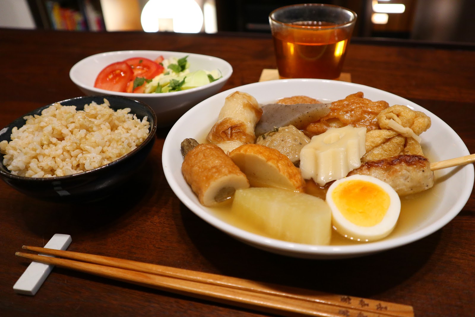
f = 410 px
Question: If I'm looking through this camera, how far away is the hard-boiled egg half in inches? Digits only.
Answer: 10.1

Question: If I'm looking through this camera, how far away is the daikon radish piece seen at <284, 214> in inches? Digits only.
Answer: 9.5

Question: If I'm looking through this camera, how far away is the wooden coaster in inches? Digits only.
Answer: 17.7

Question: If I'm looking through this camera, how far away is the drinking glass in inches? Digits only.
Answer: 15.5

Question: If I'm looking through this camera, how far away is point <300, 83> in inches? Digits only.
Answer: 14.9

Question: If I'm looking through this camera, how far away is point <310, 20> in inches? Digits only.
Answer: 17.4

Question: Say which is more distant from the camera: point <202, 62> or point <365, 120>.
Answer: point <202, 62>

